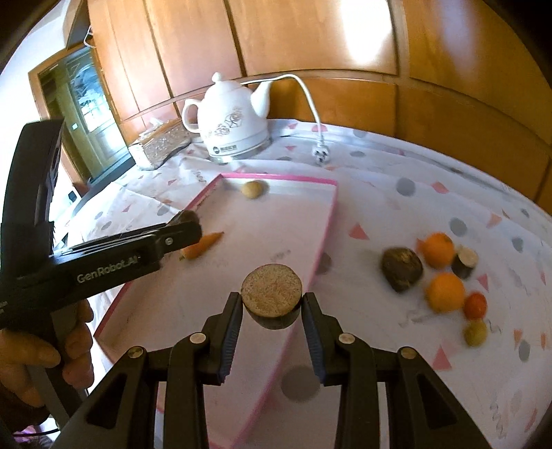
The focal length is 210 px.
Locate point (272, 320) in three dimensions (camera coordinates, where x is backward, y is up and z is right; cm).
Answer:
(-11.1, -4.4, 0.1)

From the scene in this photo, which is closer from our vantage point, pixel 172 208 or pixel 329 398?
pixel 329 398

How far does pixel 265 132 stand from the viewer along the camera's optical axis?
423mm

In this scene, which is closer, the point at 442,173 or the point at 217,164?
the point at 442,173

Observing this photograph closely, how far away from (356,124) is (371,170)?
14.8 centimetres

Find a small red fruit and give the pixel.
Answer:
(475, 306)

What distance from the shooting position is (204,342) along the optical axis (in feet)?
0.244

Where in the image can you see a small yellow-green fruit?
[475,332]

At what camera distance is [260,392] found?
0.443ft

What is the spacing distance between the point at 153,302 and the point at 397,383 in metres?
0.240

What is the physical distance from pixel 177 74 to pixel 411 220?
2.645ft

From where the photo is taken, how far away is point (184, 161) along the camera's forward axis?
47.7 centimetres

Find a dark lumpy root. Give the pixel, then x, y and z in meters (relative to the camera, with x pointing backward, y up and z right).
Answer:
(402, 264), at (-0.170, -0.022, 0.123)

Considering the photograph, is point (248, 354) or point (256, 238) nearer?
point (248, 354)

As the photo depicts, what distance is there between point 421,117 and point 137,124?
1283 mm

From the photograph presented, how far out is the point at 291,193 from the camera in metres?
0.291

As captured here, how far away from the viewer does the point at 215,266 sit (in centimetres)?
23.1

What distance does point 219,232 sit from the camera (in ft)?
0.880

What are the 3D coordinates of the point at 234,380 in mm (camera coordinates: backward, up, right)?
(-145, -114, -30)

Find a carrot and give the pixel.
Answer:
(202, 246)

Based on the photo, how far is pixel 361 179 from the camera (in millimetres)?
288
